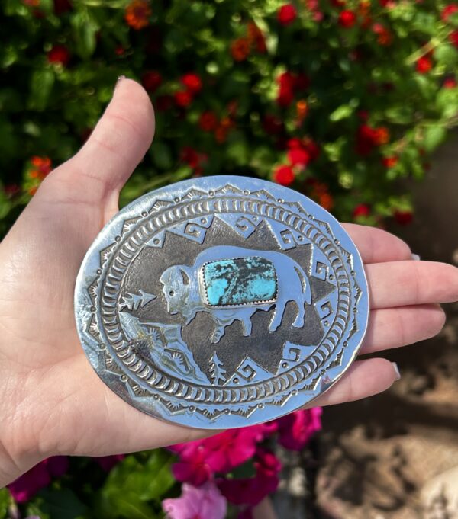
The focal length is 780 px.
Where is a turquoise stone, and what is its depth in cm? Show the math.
Position in the image: (240, 281)
Endpoints: (204, 283), (275, 279)
Span in pixels = √((275 - 204)² + (283 - 279)²) = 71 px
Actual span ≈ 2.5 cm
Depth = focal length · actual span / span in pixels = 780 · 2.5 / 71 = 27.5 cm
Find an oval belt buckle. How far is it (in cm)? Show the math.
Position in the image: (221, 302)
Endpoints: (75, 311), (366, 293)
Span in pixels = √((366 - 75)² + (311 - 293)²) = 292 px
Actual span ≈ 10.2 cm
Depth = focal length · actual span / span in pixels = 780 · 10.2 / 292 = 27.2 cm
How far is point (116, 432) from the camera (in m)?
0.272
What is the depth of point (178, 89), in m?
0.351
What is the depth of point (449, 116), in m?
0.377
